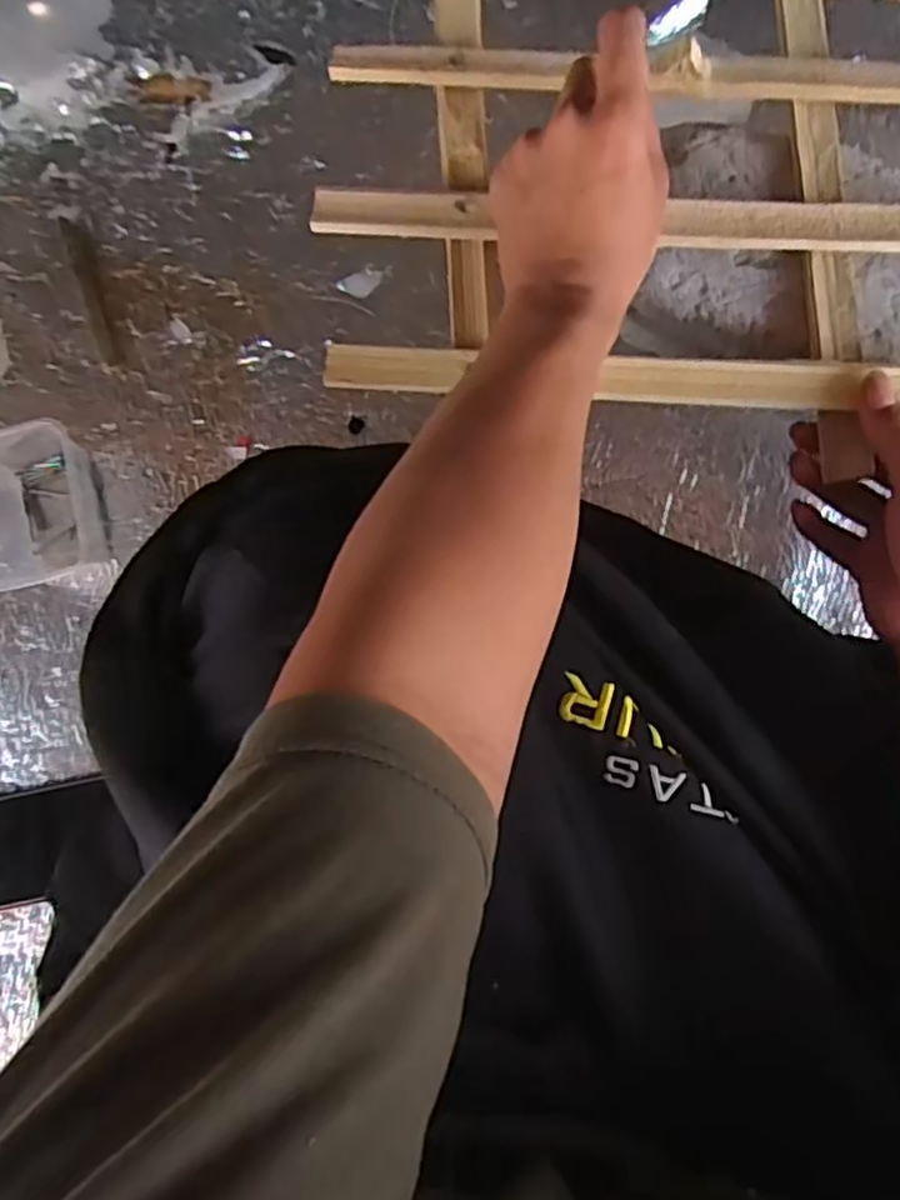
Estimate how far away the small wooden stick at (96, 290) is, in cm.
56.5
